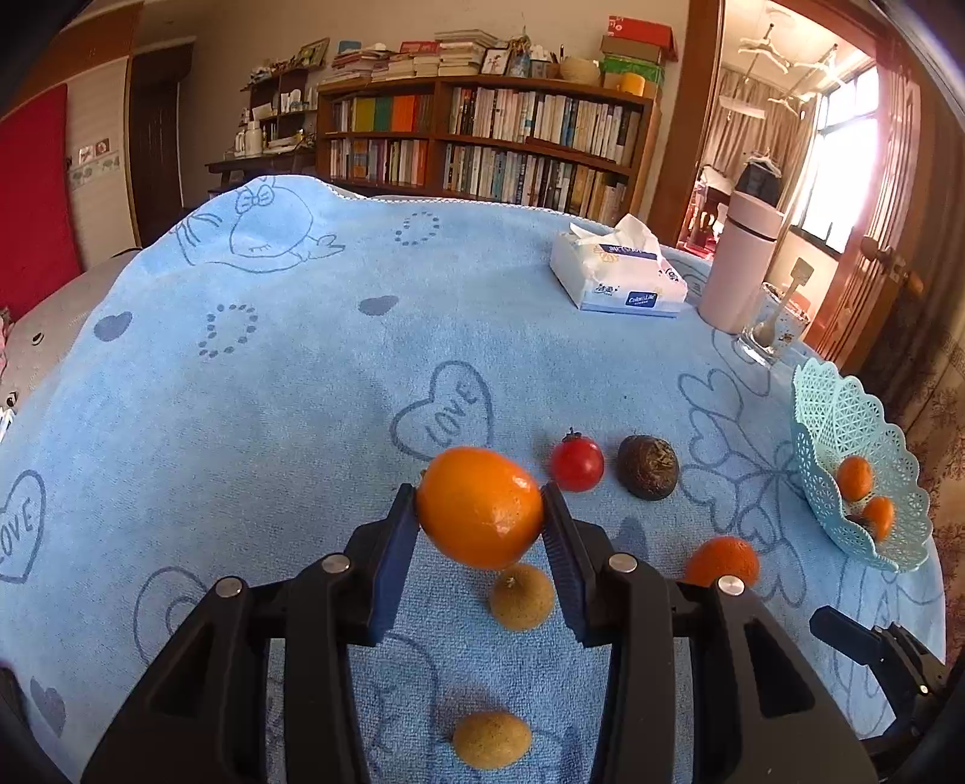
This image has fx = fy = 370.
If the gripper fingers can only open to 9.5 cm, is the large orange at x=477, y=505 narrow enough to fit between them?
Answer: Yes.
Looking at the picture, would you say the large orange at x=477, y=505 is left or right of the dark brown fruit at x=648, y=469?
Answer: Left.
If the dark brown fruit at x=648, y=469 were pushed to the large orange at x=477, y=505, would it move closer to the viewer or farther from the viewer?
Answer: Closer.
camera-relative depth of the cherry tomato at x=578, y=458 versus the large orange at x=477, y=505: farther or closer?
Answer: Farther.
